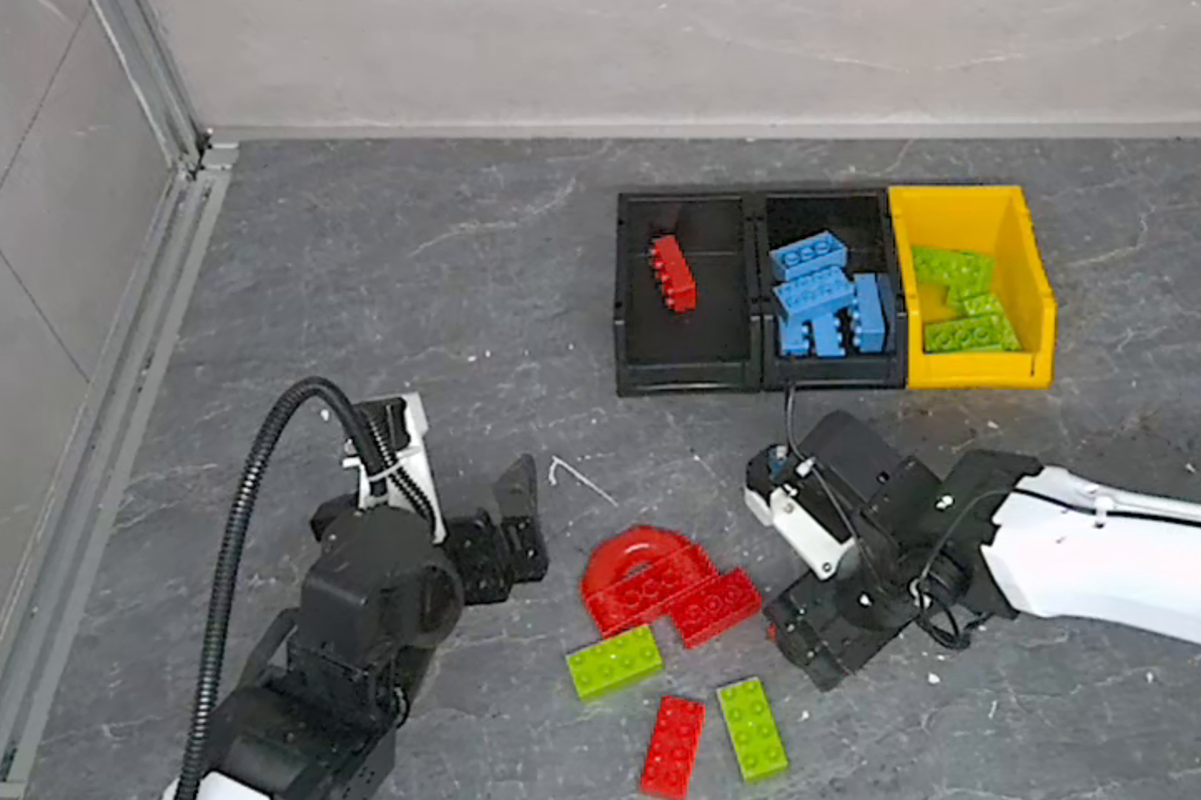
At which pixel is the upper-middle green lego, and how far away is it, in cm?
(975, 325), 105.5 cm
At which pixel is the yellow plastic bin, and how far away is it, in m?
(977, 283), 1.106 m
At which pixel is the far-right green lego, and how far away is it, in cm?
(957, 276), 109.4 cm
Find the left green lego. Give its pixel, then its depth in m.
(619, 661), 0.874 m
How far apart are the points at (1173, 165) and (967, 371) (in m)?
0.376
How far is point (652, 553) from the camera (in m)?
0.932
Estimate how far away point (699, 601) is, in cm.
90.2
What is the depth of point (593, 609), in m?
0.898
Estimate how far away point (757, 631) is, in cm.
90.4
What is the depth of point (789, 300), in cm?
103.6
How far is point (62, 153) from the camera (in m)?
1.037
